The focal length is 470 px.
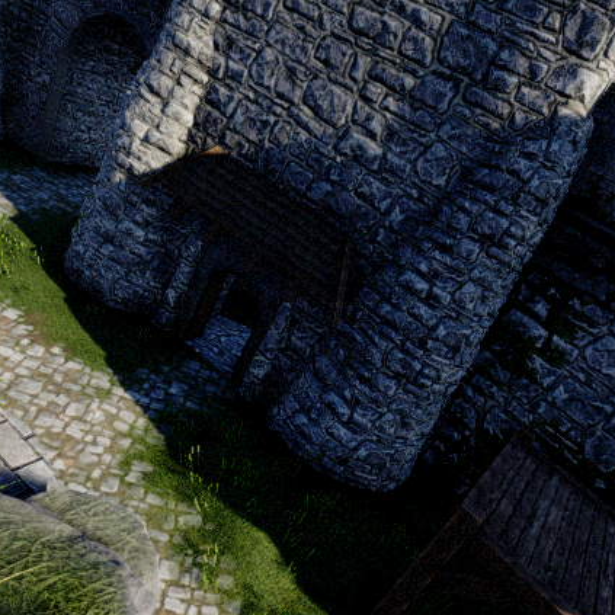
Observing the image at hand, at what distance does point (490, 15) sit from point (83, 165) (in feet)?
62.0

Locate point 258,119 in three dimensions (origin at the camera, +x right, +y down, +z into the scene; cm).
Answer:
(-115, -449, 1133)

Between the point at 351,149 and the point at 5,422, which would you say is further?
the point at 351,149

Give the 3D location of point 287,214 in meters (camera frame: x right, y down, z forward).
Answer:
(-0.44, -2.16, 10.93)

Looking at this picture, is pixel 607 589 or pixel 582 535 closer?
pixel 607 589

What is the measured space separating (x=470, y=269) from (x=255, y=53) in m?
7.12

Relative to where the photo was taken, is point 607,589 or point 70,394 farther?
point 70,394

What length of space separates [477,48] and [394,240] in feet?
13.1

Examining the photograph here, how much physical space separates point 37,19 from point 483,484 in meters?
22.4

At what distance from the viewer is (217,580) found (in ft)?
25.7

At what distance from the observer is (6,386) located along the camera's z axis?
968 centimetres

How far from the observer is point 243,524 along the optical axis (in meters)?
8.65

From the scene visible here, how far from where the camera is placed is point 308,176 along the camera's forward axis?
10.9 meters

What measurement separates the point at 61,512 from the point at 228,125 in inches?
427

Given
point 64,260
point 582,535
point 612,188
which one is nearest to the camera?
point 582,535

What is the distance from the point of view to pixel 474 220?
29.6 ft

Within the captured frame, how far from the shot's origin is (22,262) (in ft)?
44.2

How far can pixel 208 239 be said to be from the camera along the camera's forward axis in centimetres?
1115

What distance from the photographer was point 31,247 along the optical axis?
563 inches

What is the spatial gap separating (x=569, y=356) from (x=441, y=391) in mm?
3184

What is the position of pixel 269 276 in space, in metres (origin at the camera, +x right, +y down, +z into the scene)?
(-0.93, -0.77, 11.96)

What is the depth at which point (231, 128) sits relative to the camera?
11706mm

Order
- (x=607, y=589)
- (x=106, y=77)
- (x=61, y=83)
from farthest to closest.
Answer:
(x=106, y=77), (x=61, y=83), (x=607, y=589)
